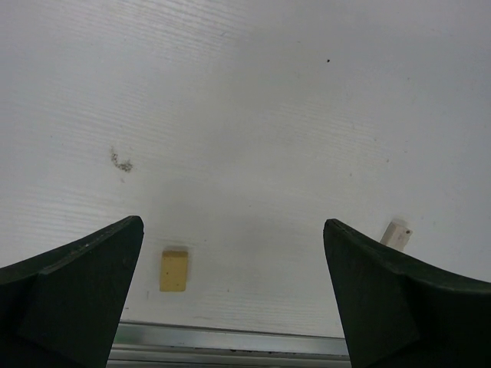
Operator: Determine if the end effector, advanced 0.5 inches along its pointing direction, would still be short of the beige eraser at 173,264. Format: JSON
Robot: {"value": true}
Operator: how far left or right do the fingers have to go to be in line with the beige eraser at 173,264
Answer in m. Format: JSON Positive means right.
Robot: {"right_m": -0.05}
